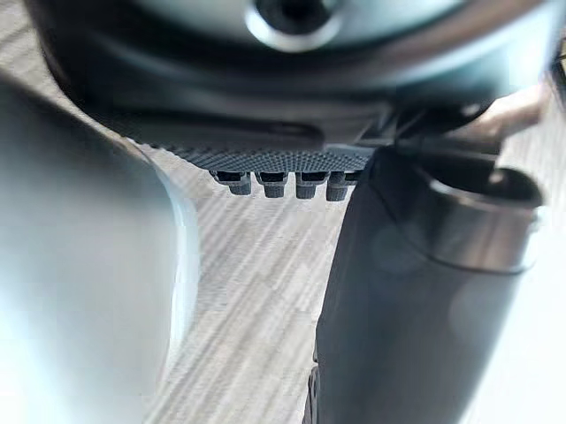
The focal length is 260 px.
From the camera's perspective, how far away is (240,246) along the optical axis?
2.041ft

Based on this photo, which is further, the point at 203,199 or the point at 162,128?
the point at 203,199

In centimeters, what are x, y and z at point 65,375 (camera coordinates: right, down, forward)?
(-11.5, 7.6, 13.0)

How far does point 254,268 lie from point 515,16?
2.056 feet

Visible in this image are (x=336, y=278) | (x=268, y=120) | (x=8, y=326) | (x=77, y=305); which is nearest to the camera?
(x=268, y=120)

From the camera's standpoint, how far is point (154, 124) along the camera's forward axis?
2.04 inches

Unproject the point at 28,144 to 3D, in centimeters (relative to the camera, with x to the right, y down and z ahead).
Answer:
(-14.0, -4.3, 13.6)

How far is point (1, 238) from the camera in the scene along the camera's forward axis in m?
0.107

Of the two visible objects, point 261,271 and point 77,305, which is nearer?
point 77,305

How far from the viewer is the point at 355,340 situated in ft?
0.199

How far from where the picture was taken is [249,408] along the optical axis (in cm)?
60.3

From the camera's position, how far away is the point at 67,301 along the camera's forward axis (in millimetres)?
133

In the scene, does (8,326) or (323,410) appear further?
(8,326)

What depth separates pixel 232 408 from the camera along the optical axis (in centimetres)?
58.2

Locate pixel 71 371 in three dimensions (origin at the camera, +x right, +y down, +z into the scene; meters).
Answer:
(-0.116, 0.076, 0.135)

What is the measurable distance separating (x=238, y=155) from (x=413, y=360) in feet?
0.212

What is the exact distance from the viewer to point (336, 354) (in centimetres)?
6.7

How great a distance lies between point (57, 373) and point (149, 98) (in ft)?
0.497

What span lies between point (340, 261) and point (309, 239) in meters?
0.669

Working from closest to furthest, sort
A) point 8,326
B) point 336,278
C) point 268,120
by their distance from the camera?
point 268,120
point 336,278
point 8,326

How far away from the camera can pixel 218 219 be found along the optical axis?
59.7 cm

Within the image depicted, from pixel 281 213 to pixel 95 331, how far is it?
0.551m
